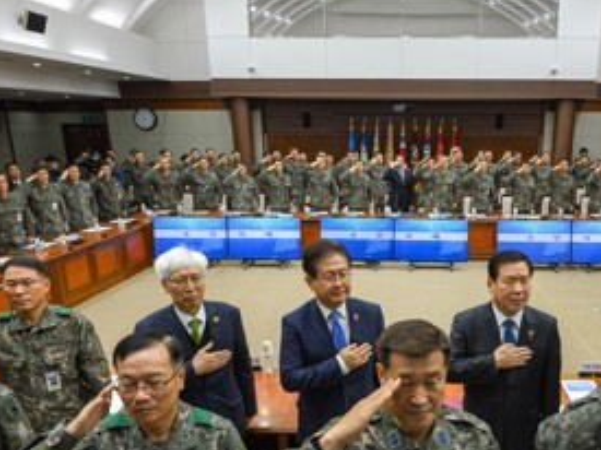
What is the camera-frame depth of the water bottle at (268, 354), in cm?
377.5
